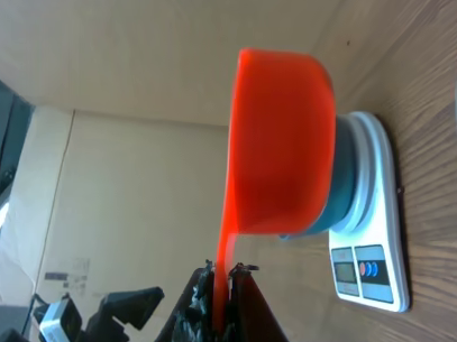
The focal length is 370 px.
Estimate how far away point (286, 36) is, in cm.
67.4
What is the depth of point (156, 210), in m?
1.157
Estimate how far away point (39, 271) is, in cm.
107.4
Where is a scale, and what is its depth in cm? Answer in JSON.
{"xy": [365, 240], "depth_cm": 38.9}
